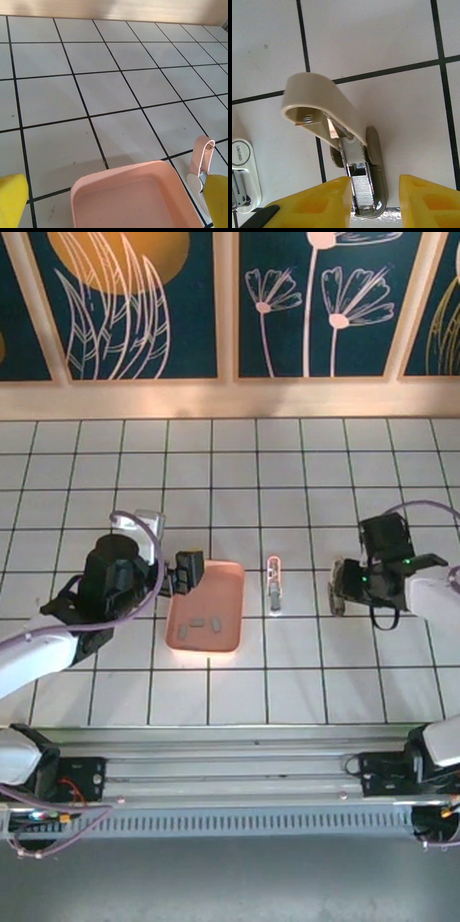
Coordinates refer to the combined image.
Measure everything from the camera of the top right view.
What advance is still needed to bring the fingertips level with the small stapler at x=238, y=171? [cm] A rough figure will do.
5 cm
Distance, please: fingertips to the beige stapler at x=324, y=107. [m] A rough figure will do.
0.05 m
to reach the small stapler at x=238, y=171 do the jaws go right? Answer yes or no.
no
